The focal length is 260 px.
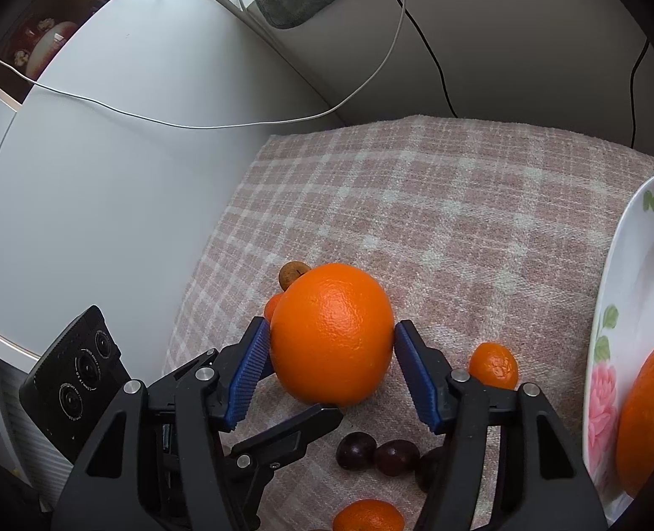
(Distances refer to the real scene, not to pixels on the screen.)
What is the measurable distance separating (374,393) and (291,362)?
0.062 m

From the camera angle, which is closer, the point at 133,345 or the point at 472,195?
the point at 472,195

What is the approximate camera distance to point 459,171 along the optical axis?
0.154 m

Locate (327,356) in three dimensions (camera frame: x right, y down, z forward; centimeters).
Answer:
(0.0, 3.7, 10.2)

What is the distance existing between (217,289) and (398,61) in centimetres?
36.0

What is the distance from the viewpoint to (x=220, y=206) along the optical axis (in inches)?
14.18

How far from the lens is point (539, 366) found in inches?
3.45

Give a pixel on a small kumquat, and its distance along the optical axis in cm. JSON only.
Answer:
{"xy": [493, 365], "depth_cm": 8.9}

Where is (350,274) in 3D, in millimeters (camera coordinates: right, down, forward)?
(11, 4, 124)

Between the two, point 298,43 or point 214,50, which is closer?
point 214,50

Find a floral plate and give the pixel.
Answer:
[622,329]

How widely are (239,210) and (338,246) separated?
188 mm

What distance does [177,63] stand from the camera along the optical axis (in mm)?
234

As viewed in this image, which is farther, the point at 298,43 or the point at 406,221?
the point at 298,43

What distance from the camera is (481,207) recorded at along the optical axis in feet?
0.449

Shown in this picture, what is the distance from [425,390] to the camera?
0.242ft

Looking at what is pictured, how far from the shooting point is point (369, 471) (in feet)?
0.375

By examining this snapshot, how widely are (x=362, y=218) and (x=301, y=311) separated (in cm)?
10.3

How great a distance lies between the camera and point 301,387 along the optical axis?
0.106 meters

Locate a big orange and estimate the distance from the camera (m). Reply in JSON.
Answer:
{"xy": [332, 333], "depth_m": 0.105}
